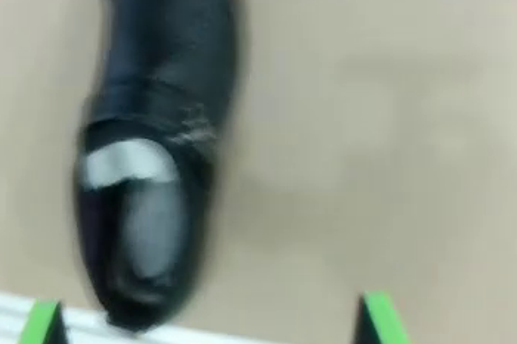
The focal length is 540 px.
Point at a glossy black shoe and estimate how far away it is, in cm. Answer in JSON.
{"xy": [146, 166], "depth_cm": 27.2}
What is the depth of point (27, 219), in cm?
39.0
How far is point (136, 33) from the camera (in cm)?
29.2
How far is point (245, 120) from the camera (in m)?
0.350
